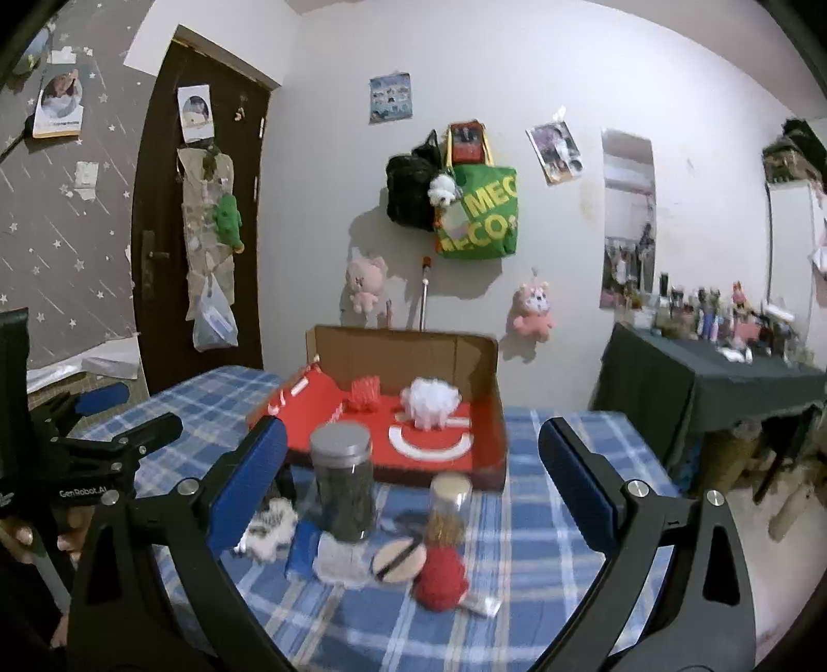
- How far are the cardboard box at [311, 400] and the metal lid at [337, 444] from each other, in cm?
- Approx. 31.8 cm.
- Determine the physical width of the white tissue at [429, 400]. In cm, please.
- Approx. 8.5 cm.
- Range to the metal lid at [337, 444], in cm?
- Approx. 26.1 cm.
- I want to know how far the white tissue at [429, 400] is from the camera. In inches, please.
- Approx. 20.1 in.
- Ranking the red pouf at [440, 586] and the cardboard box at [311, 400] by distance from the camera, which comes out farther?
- The cardboard box.
